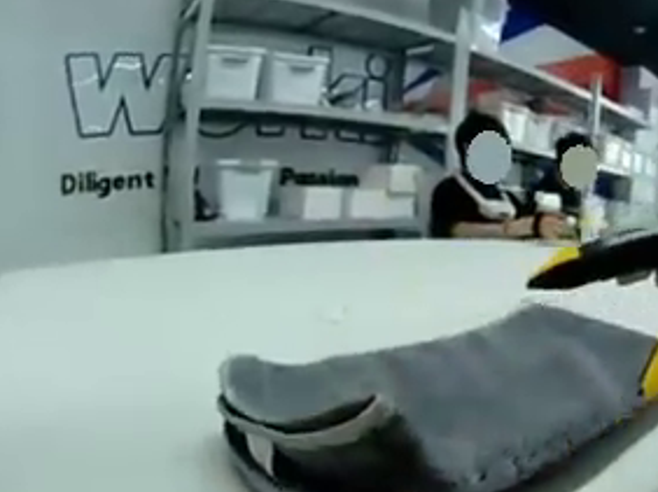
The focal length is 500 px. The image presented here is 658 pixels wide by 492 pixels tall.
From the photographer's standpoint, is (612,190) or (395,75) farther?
(612,190)

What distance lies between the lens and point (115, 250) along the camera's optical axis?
2479mm

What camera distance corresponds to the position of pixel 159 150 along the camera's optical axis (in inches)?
99.66

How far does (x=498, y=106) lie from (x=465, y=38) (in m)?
0.571

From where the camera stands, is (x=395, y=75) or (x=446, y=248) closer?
(x=446, y=248)

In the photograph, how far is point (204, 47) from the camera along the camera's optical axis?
1.950 metres

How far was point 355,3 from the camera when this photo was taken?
296.6 cm

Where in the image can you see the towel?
(444, 399)

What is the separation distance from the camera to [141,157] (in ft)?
8.154

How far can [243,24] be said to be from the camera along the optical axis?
259.0 centimetres

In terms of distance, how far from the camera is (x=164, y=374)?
393mm

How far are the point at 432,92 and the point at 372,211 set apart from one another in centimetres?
121.3

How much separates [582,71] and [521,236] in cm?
359.0

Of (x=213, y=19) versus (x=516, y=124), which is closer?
(x=213, y=19)

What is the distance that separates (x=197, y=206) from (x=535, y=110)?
115.10 inches

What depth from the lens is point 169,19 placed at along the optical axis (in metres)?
2.428

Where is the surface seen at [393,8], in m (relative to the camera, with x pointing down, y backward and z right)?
(-1.643, -3.111, 0.348)

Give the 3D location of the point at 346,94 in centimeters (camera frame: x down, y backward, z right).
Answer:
(-96.3, -305.4, 7.7)
